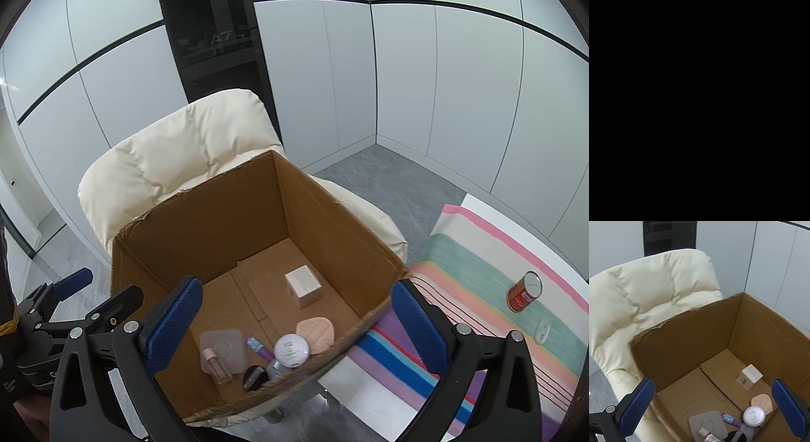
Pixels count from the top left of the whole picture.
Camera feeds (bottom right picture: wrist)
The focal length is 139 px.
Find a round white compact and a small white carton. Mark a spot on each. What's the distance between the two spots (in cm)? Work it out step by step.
Round white compact: pixel (754, 416), depth: about 29.8 cm
Small white carton: pixel (749, 376), depth: about 35.8 cm
Gap in the image plane: about 9.2 cm
Depth gap = 35.8 - 29.8 = 6.0 cm
Distance = sqrt(gap in the image plane^2 + depth gap^2) = sqrt(9.2^2 + 6.0^2) = 11.0 cm
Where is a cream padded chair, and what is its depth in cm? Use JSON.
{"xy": [641, 304], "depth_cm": 37.1}
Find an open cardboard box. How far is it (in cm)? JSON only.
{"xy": [759, 322], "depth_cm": 34.4}
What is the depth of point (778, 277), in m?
1.197
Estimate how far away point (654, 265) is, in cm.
36.5
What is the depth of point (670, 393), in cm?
35.2
